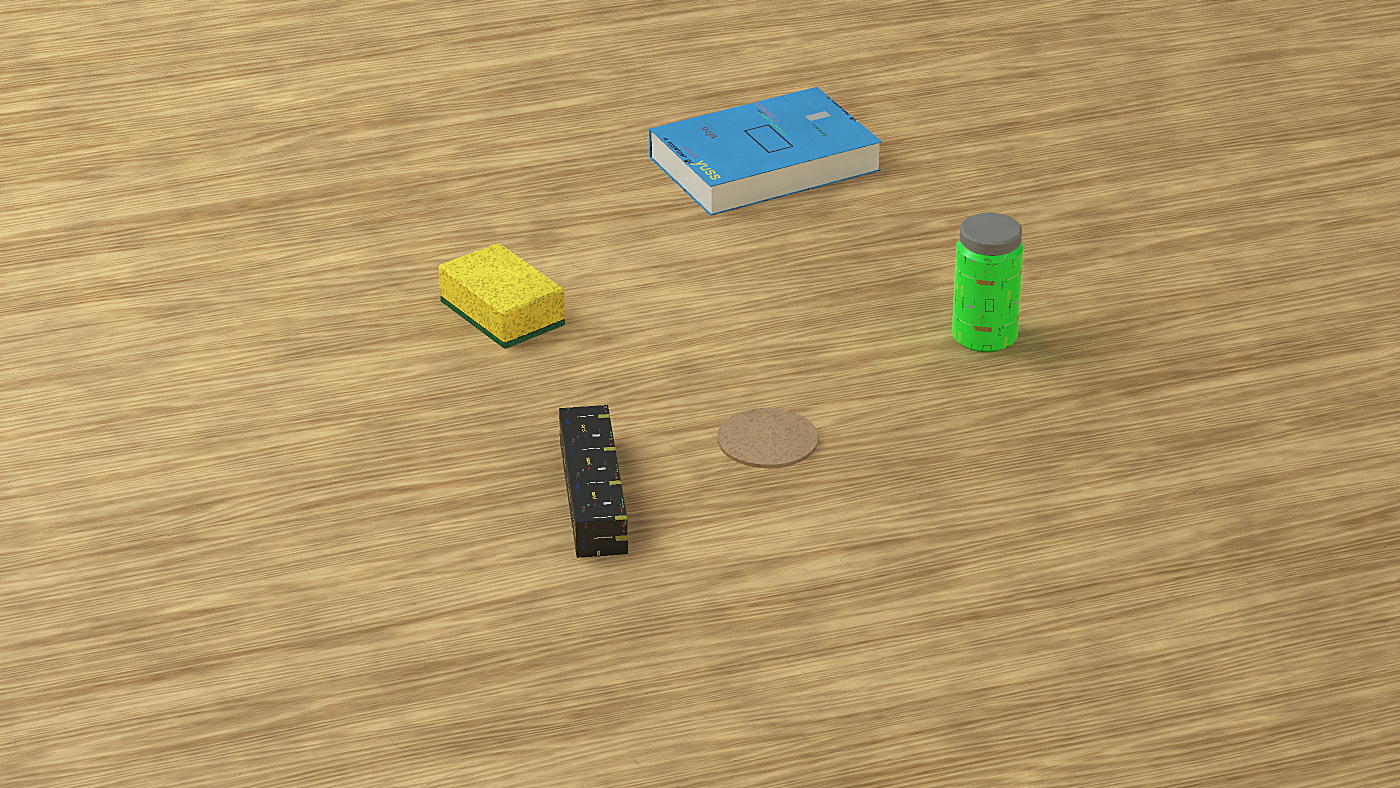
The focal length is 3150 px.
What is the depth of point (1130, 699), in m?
2.518
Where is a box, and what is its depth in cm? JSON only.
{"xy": [593, 481], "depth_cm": 270.5}
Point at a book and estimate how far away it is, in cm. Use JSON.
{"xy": [764, 150], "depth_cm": 320.0}
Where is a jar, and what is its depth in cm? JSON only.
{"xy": [987, 282], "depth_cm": 289.7}
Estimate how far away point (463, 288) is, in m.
2.974
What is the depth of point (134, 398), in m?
2.882
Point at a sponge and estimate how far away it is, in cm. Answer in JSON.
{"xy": [502, 295], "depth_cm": 295.3}
